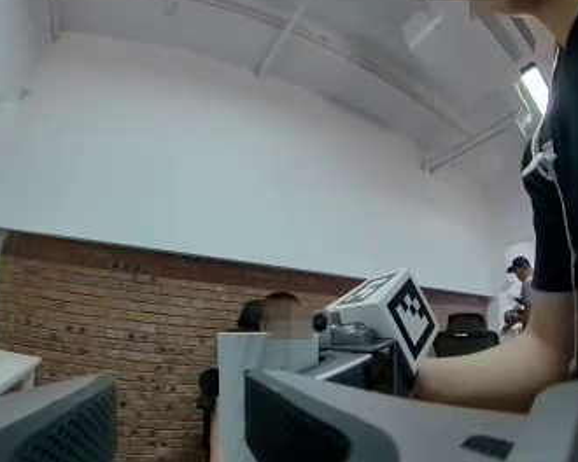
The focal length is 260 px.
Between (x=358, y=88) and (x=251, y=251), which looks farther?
(x=358, y=88)

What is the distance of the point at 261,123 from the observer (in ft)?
6.079

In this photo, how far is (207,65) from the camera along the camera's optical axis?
175.8cm

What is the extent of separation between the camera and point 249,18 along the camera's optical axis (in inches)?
62.58

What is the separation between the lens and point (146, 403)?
42.61 inches

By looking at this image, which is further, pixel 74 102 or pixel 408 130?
pixel 408 130

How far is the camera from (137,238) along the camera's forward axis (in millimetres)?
1177

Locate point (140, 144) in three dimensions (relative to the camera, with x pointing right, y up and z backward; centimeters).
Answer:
(-80.2, 52.2, -131.0)

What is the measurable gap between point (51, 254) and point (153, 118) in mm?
1018

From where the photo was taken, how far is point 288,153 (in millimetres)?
1904

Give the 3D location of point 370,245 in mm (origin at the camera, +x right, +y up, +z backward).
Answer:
(625, -108, -2138)

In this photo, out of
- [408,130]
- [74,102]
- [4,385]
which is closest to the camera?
[4,385]

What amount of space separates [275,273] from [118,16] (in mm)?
2075

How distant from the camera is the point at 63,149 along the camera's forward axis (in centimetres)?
104.3

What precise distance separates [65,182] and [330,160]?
1.838 m

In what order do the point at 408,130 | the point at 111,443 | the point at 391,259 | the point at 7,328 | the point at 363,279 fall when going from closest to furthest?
the point at 111,443
the point at 7,328
the point at 363,279
the point at 391,259
the point at 408,130

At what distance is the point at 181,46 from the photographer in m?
1.656

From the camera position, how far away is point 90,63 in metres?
1.246

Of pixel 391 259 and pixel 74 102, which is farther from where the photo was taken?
pixel 391 259

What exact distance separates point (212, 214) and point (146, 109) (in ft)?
2.589

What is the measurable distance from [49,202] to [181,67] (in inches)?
51.63

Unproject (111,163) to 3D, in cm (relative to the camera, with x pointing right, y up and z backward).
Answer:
(-92.2, 39.4, -118.4)

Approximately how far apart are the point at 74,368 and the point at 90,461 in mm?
1456
